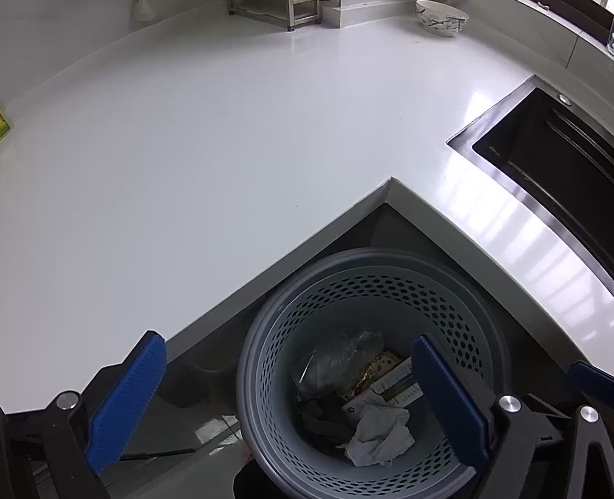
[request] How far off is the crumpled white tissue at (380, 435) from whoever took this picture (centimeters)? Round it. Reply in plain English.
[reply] The distance between the lens and the crumpled white tissue at (380, 435) is 37 cm.
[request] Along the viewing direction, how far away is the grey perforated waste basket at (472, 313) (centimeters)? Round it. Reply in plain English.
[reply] The grey perforated waste basket at (472, 313) sits 30 cm from the camera.
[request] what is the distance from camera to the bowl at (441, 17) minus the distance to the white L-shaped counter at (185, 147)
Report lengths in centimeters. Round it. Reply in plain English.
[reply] The range offset of the bowl at (441, 17) beyond the white L-shaped counter at (185, 147) is 16 cm.
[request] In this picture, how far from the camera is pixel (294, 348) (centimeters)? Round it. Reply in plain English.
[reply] Looking through the camera, pixel (294, 348) is about 40 cm away.
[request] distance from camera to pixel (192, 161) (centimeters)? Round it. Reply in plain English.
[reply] Relative to the camera, pixel (192, 161) sits at a depth of 30 cm.
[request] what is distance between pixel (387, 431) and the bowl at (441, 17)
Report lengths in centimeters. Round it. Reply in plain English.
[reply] The straight-line distance between pixel (387, 431) and the bowl at (441, 17) is 72 cm.
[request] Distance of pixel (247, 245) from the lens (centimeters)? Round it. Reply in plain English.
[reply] The estimated depth of pixel (247, 245) from the camera is 25 cm.
